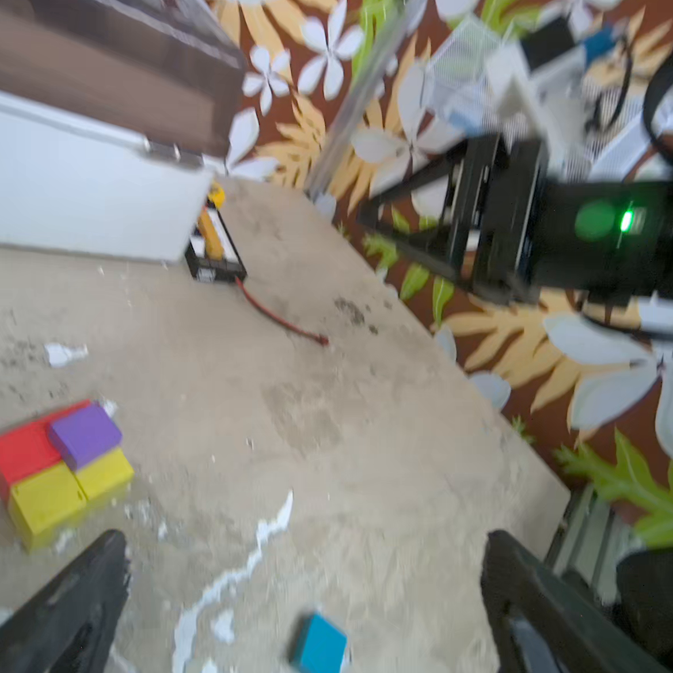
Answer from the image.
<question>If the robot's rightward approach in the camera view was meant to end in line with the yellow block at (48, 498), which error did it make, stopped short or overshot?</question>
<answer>overshot</answer>
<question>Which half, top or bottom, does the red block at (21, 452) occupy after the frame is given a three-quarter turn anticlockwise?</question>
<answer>top</answer>
